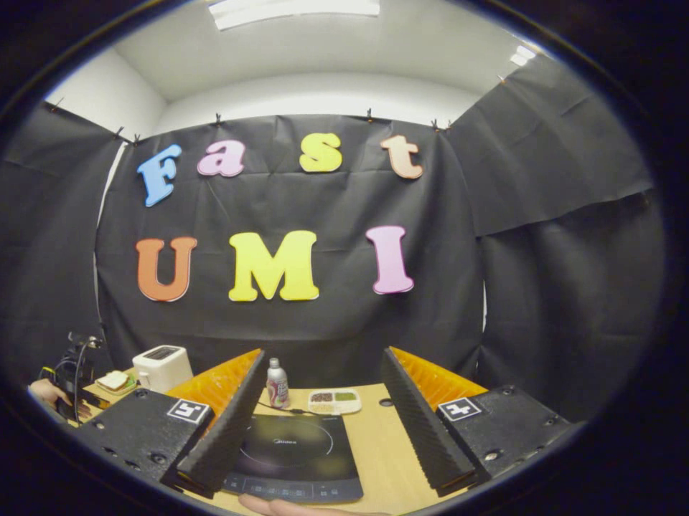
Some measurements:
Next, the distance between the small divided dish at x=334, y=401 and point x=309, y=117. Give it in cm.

roughly 151.7 centimetres

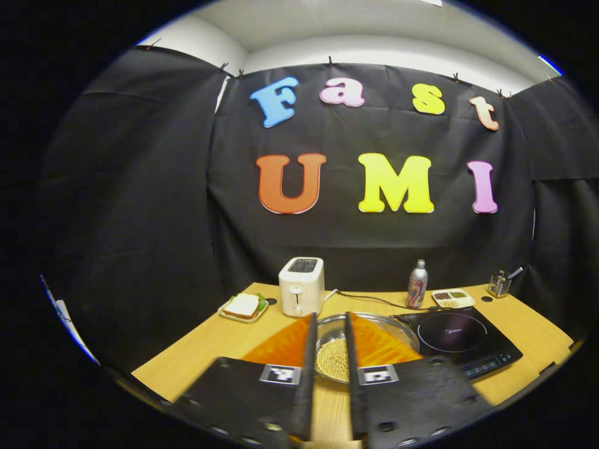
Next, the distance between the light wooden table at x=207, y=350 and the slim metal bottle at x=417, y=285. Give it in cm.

roughly 64.2 centimetres

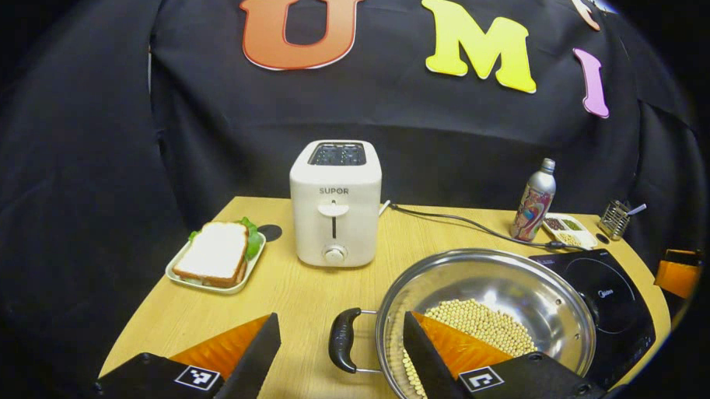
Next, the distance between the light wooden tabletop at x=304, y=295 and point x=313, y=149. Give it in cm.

roughly 25.4 centimetres

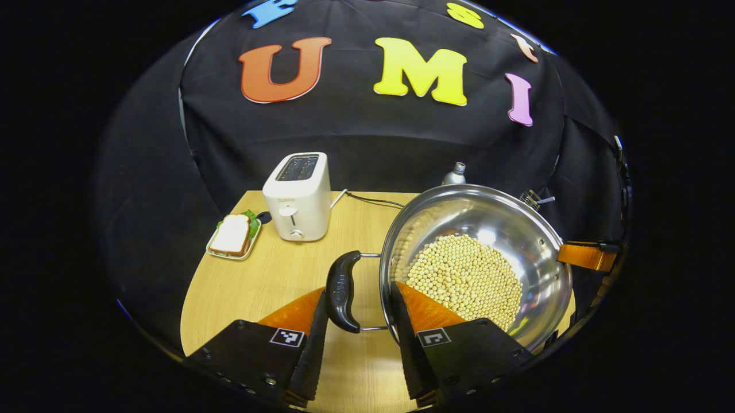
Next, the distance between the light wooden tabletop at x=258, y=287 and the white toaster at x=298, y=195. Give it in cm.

roughly 23.1 centimetres

